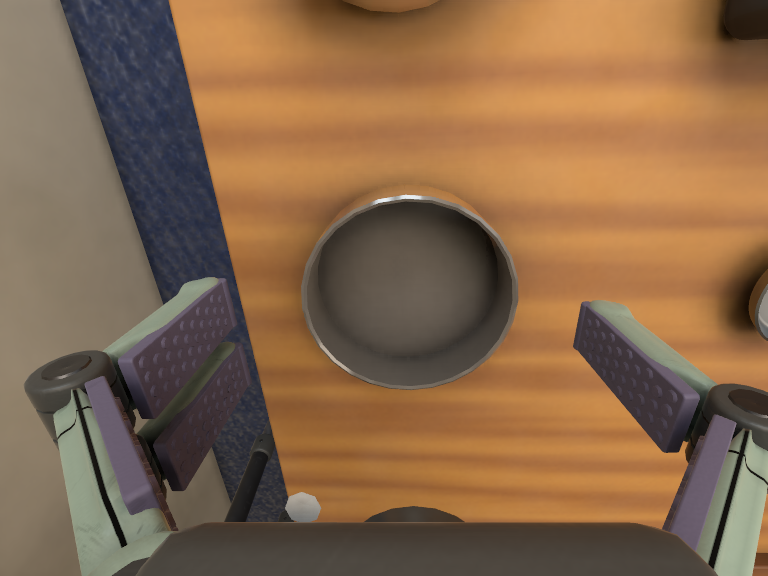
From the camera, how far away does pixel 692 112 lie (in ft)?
0.500

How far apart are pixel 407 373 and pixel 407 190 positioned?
0.093 metres

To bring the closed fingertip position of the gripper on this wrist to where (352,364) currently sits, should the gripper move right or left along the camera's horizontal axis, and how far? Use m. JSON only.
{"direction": "left", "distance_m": 0.023}

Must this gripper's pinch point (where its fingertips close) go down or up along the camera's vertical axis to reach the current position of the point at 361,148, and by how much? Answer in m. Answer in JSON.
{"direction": "up", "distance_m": 0.076}

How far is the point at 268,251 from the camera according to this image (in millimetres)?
184

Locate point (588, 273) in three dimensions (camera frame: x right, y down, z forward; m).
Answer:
(0.103, -0.007, 0.184)

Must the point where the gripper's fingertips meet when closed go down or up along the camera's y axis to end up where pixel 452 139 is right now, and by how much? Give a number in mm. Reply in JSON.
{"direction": "up", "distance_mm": 79}

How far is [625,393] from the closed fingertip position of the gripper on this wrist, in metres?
0.069

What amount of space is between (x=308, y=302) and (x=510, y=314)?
91mm

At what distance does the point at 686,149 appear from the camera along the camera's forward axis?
15.8cm

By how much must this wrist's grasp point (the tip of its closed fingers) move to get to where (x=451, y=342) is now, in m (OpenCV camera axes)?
(0.029, 0.015, 0.067)

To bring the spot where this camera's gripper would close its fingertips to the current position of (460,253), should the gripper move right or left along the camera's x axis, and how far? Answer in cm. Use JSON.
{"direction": "right", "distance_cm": 3.0}

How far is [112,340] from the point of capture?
0.863m

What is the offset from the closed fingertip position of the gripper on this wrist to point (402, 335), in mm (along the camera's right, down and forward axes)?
(3, 11, 67)

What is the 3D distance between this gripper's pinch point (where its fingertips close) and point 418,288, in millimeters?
57

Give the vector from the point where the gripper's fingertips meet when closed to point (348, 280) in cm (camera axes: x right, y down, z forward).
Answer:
(-2.5, -1.8, 5.4)

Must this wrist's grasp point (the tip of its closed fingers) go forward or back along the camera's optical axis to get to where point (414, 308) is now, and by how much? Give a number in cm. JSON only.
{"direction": "forward", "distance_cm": 6.0}

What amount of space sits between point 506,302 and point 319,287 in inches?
3.62

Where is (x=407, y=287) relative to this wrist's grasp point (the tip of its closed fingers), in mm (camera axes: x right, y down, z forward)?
(5, -15, 55)

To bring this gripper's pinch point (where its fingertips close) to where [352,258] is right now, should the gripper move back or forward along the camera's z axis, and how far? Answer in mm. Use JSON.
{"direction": "forward", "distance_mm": 49}
